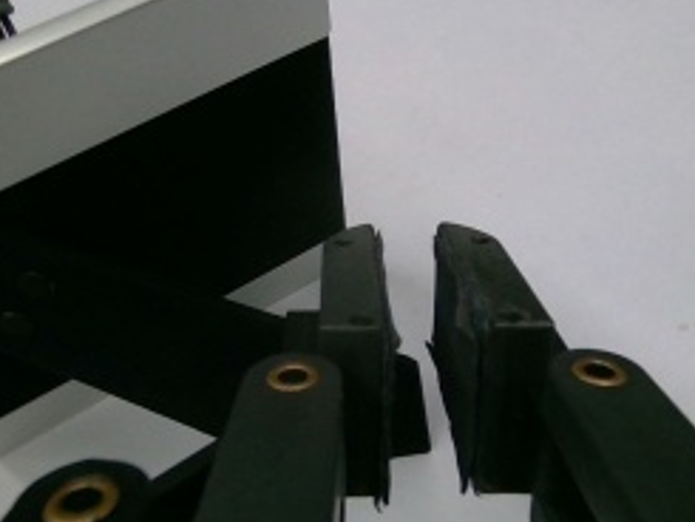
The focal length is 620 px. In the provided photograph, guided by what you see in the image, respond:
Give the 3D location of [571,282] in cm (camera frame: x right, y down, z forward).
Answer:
(8.9, 0.8, 24.3)

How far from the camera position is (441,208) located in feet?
0.90

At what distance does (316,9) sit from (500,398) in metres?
0.12

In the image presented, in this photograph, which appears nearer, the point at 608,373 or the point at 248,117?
the point at 608,373

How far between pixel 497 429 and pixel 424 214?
0.660ft

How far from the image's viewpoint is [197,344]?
14.1 centimetres

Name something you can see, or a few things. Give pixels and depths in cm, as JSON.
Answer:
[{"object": "prop leg", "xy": [137, 330], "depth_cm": 14.8}]

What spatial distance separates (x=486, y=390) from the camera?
7.8 centimetres

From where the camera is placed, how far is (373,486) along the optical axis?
0.259 ft

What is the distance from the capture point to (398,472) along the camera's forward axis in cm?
21.1

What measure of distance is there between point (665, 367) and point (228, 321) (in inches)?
6.40

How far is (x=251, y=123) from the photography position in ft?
0.58

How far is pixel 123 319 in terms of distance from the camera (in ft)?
0.48

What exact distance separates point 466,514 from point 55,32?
17.9 centimetres

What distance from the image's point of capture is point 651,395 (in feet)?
0.22

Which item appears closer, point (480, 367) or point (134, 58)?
point (480, 367)

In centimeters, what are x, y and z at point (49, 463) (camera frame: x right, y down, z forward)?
(-11.0, 7.5, 23.2)

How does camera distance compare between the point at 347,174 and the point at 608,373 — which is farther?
the point at 347,174
